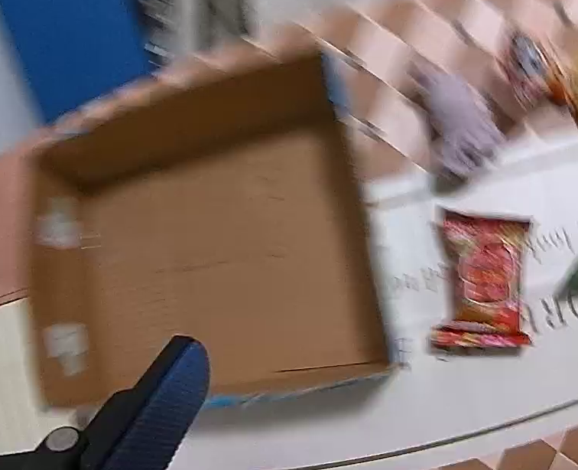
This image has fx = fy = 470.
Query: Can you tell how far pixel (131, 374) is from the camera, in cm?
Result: 48.5 centimetres
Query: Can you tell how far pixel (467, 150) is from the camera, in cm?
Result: 39.7 centimetres
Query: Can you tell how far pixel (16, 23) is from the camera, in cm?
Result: 82.4 centimetres
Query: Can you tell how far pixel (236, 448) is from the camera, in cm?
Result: 44.1 centimetres
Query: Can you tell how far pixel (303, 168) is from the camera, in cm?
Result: 46.2 centimetres
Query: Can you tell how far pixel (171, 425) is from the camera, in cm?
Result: 11.1 centimetres
